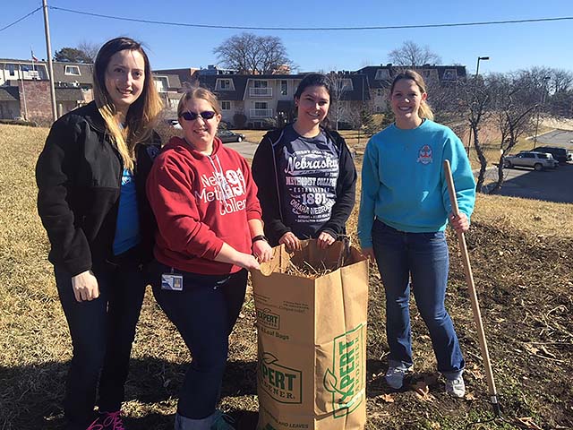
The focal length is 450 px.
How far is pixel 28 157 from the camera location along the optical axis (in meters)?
10.3

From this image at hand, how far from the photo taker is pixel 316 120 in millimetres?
2594

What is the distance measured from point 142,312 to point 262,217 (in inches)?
67.7

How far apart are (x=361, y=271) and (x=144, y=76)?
139 cm

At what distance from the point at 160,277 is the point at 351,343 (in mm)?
949

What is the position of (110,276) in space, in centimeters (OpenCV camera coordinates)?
(-83, 29, 213)

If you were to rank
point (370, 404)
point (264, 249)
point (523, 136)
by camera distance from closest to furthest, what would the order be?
point (264, 249) < point (370, 404) < point (523, 136)

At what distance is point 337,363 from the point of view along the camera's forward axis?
2.09 meters

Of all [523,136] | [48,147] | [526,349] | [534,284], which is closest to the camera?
[48,147]

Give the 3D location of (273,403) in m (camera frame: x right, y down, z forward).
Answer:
(-0.06, 0.92, 2.20)

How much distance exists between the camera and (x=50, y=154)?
185cm

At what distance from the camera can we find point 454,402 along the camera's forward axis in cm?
273

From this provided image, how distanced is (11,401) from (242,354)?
1425 mm

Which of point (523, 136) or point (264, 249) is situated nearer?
point (264, 249)

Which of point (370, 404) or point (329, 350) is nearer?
point (329, 350)

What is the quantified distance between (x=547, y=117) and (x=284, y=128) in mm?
34404

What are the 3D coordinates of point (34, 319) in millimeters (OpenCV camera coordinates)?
(-1931, 799, 3471)

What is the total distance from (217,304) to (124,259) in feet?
1.61

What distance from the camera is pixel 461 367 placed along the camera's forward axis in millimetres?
2801

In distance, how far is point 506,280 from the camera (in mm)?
4434

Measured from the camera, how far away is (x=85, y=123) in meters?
1.94

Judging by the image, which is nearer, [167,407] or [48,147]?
[48,147]

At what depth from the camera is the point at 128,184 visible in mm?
2115
